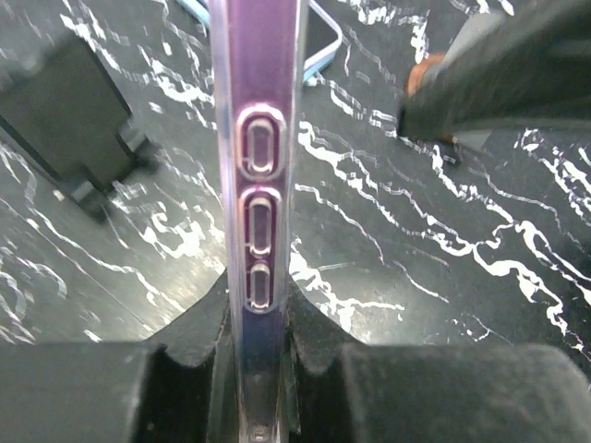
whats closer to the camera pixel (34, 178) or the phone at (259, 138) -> the phone at (259, 138)
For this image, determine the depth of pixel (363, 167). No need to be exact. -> 34 centimeters
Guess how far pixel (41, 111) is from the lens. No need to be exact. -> 22 centimeters
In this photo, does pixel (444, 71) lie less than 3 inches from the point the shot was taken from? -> nope
